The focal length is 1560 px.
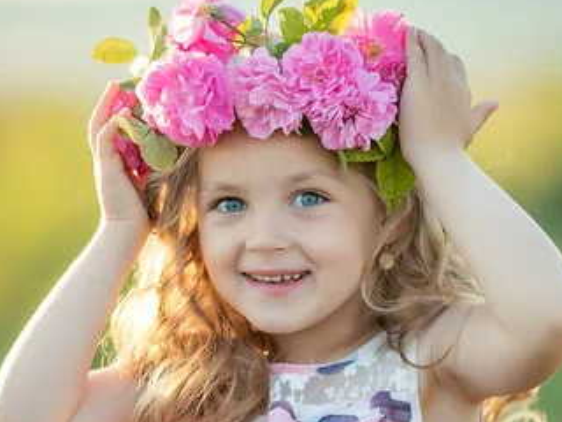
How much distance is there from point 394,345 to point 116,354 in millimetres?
514

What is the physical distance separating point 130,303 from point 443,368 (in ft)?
1.90

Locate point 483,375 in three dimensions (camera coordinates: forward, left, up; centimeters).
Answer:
(228, -30, -24)

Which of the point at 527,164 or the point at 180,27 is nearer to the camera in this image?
the point at 180,27

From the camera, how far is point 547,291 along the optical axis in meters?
2.18

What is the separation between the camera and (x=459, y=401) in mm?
2397

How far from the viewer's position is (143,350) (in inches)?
101

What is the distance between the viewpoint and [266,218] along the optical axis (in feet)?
7.53

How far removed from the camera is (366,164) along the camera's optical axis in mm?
2384

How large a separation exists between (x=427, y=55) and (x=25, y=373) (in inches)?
31.1

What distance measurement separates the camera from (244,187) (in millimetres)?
2330

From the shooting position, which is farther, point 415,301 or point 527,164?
point 527,164

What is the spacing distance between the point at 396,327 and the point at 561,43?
3.57m

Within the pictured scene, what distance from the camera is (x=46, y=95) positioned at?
597 cm

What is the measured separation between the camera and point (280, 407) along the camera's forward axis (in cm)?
239

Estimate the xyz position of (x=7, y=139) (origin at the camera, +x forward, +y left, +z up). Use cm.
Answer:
(615, 108, 28)

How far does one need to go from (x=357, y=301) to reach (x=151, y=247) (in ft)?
1.24

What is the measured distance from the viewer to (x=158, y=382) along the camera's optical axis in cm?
248

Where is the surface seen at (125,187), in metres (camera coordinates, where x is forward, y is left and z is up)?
(2.50, 0.25, 0.04)

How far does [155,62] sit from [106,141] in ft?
0.57

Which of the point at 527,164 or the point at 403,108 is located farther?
the point at 527,164
